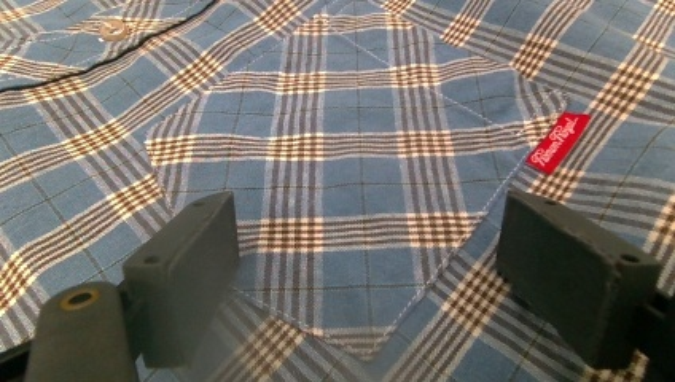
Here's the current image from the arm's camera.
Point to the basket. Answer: basket not visible
Distance of the spot at (x=336, y=293) from camera < 6 centimeters? Return a boolean. Answer: false
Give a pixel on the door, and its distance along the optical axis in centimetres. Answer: not found
Point to the chest pocket. Answer: (x=343, y=191)
